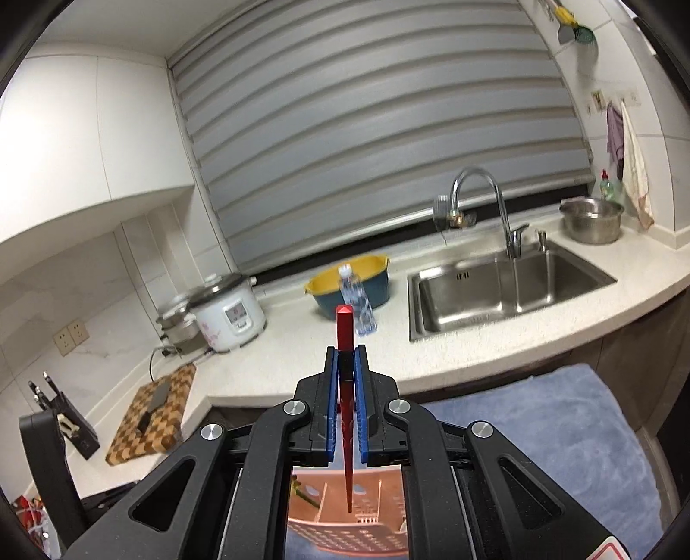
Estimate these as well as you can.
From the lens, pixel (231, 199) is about 104.8 centimetres away.
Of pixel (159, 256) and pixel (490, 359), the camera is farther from pixel (159, 256).
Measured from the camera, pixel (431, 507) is 4.1 centimetres away.
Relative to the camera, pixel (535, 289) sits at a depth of 77.6 centimetres.
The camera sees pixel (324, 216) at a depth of 101.0 centimetres.
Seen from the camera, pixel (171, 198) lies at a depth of 100.0 centimetres.
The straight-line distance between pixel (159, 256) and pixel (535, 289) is 160.3 centimetres.
